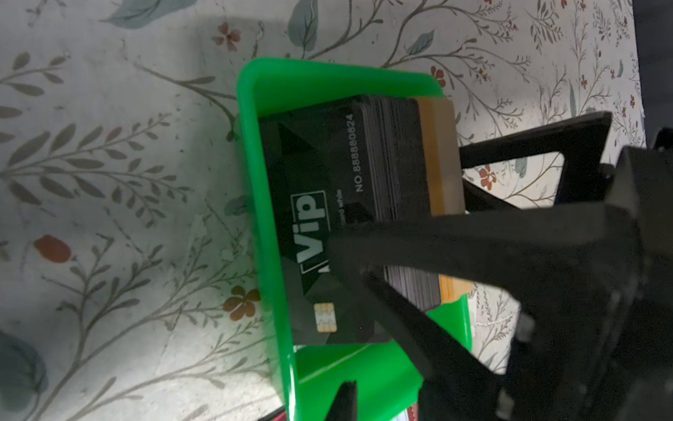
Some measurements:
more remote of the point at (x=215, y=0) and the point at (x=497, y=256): The point at (x=215, y=0).
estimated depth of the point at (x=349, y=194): 13.4 cm.
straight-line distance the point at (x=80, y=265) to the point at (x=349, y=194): 9.0 cm.
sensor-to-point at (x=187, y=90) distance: 14.3 cm.
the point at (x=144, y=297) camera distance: 13.6 cm.
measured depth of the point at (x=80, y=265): 12.8 cm.
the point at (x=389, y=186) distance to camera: 13.5 cm.
